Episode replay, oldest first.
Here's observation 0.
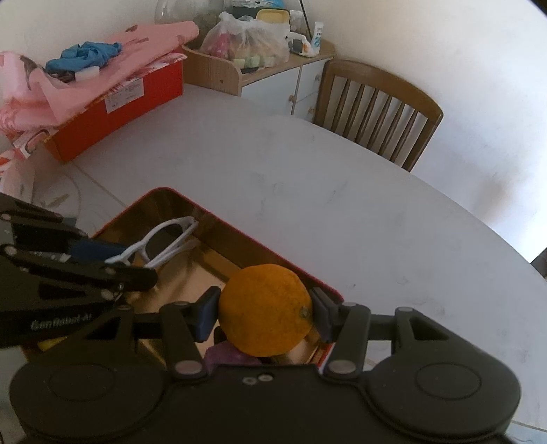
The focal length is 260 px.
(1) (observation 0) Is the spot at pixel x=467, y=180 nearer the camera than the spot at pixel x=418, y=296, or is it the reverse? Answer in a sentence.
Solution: Of the spot at pixel x=467, y=180 and the spot at pixel x=418, y=296, the one in front from the camera's view is the spot at pixel x=418, y=296.
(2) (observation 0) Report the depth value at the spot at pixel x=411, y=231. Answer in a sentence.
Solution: The estimated depth of the spot at pixel x=411, y=231 from the camera is 30.3 centimetres.
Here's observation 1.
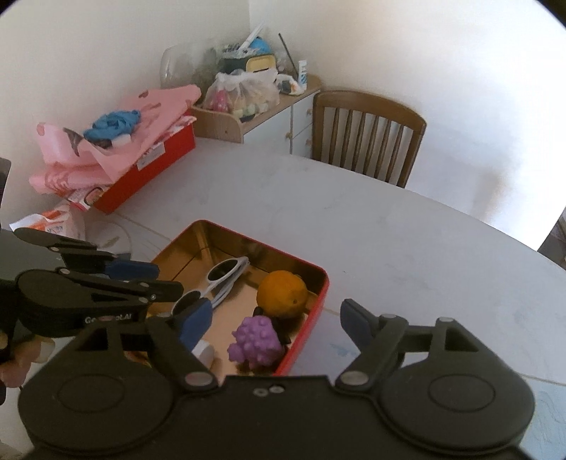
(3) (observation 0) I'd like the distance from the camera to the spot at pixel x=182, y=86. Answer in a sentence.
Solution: The depth of the spot at pixel x=182, y=86 is 45.7 centimetres.
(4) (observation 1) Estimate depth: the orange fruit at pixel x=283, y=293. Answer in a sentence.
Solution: The distance between the lens and the orange fruit at pixel x=283, y=293 is 25.9 centimetres.
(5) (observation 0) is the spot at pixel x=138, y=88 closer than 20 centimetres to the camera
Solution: Nope
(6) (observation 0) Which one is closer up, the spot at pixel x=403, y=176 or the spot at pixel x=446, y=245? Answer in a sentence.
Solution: Comparing how far the spot at pixel x=403, y=176 and the spot at pixel x=446, y=245 are from the camera, the nearer is the spot at pixel x=446, y=245.
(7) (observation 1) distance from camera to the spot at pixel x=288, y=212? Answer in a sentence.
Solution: Judging by eye, the spot at pixel x=288, y=212 is 43.2 centimetres from the camera.
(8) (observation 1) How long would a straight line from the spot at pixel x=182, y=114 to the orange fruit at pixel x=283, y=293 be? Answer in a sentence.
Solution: A string stretched from the spot at pixel x=182, y=114 to the orange fruit at pixel x=283, y=293 would measure 42.7 centimetres.
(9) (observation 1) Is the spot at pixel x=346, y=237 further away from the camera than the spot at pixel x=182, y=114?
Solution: Nope
